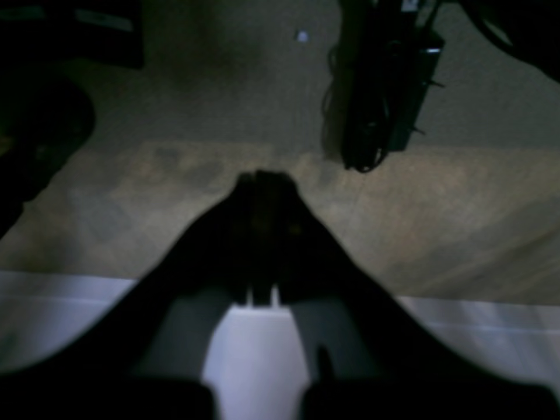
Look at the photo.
> Of the two, the point at 2,310 and the point at 124,124, which one is farther back?
Of the point at 2,310 and the point at 124,124, the more distant from the viewpoint is the point at 2,310.
> Can you measure the point at 55,269 to the point at 2,310?
The direct distance between the point at 55,269 and the point at 2,310 works out to 5.0 inches.
> Tell me how far into the scene the point at 542,233 sits, measured from the camera.
In this image, the depth of the point at 542,233 is roughly 22.9 inches.
